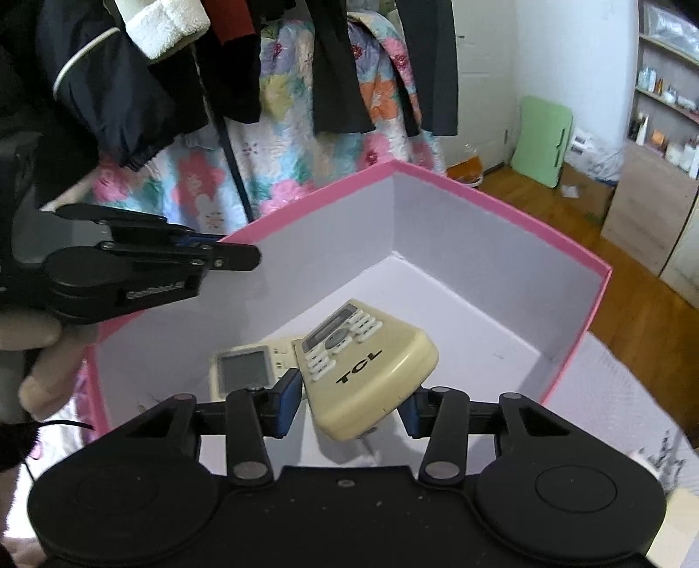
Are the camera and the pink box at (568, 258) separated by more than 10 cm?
Yes.

